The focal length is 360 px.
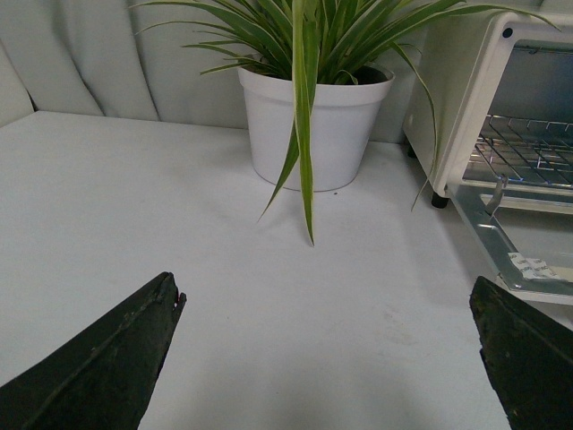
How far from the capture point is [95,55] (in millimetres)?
542

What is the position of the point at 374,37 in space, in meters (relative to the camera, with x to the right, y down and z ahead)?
(0.094, -0.194, 0.375)

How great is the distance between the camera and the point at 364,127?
403mm

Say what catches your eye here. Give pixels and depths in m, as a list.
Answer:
- oven (466,90): 0.334 m

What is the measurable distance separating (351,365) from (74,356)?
0.683 feet

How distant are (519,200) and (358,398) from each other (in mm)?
266

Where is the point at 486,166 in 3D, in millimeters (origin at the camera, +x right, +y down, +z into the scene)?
(203, -55, 359)

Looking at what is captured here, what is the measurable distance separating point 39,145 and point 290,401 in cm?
52.1

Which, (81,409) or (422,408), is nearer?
(81,409)

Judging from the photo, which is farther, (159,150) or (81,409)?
(159,150)

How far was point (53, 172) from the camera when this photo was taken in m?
0.453

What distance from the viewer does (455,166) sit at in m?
0.370

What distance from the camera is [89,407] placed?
6.4 centimetres

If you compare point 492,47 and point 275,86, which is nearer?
point 492,47

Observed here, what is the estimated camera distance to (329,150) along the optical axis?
1.307 feet

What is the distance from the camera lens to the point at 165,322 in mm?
92

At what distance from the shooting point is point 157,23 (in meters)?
0.501

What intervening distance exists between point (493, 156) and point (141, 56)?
20.61 inches
